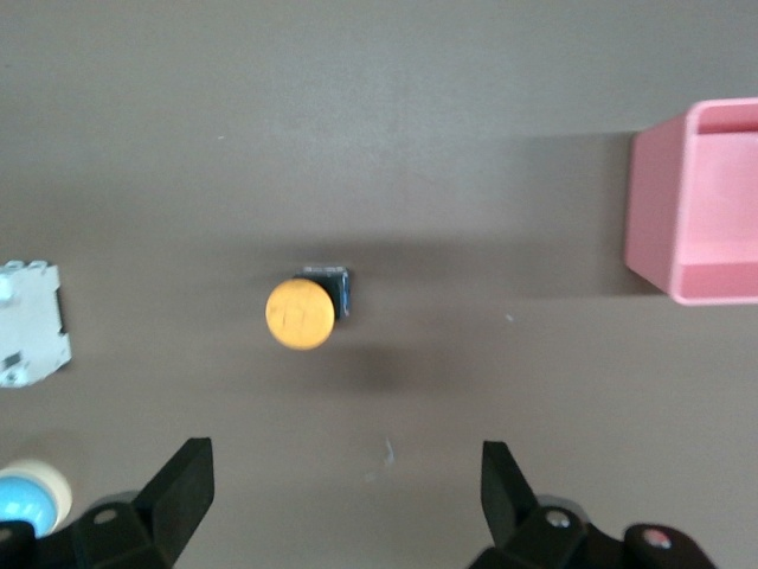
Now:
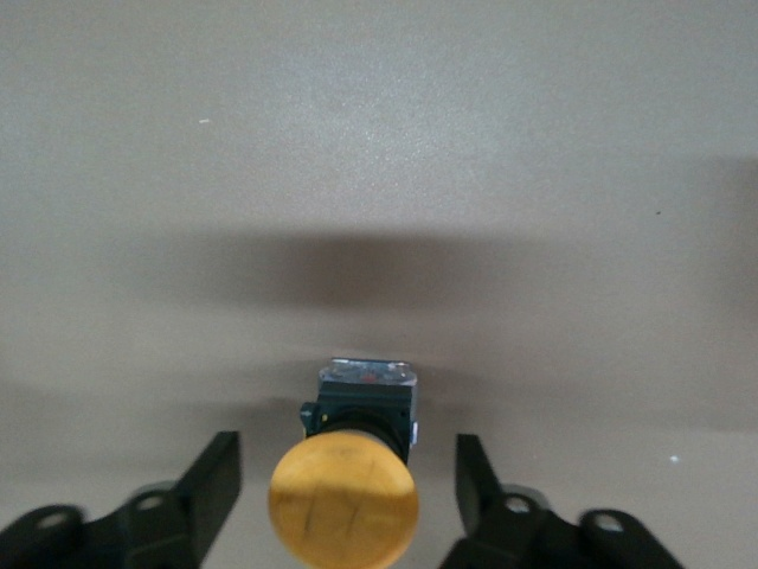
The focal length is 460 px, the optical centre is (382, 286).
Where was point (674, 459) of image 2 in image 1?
[509, 318]
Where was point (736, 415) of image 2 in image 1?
[541, 288]
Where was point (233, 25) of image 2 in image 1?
[234, 82]
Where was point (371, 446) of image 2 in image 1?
[311, 284]
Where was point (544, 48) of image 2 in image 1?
[406, 83]
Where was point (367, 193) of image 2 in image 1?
[315, 171]
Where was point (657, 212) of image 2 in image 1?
[481, 171]
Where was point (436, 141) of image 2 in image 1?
[351, 139]
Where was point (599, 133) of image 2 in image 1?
[442, 128]
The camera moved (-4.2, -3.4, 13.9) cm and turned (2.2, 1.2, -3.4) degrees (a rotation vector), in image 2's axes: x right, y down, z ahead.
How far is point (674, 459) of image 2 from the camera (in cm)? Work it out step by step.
Same point in image 1: (509, 318)
Lens distortion: small
Corrected for the turn = (509, 318) rotated by (-2.2, -1.2, 3.4) degrees = (497, 343)
Shift in x = 497 − 674 = -177 px
Pixels from centre = 497 − 382 = 115 px
Depth = (focal length × move right − pixels from centre × move ahead) ÷ shift = (460 × (-4.2) − 115 × 13.9) ÷ (-177) = (-1932 − 1598.5) ÷ (-177) = -3530.5 ÷ (-177) = 19.9 cm
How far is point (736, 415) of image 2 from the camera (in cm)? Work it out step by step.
Same point in image 1: (541, 288)
Lens distortion: small
Corrected for the turn = (541, 288) rotated by (-2.2, -1.2, 3.4) degrees = (530, 315)
Shift in x = 530 − 736 = -206 px
Pixels from centre = 530 − 382 = 148 px
Depth = (focal length × move right − pixels from centre × move ahead) ÷ shift = (460 × (-4.2) − 148 × 13.9) ÷ (-206) = (-1932 − 2057.2) ÷ (-206) = -3989.2 ÷ (-206) = 19.4 cm
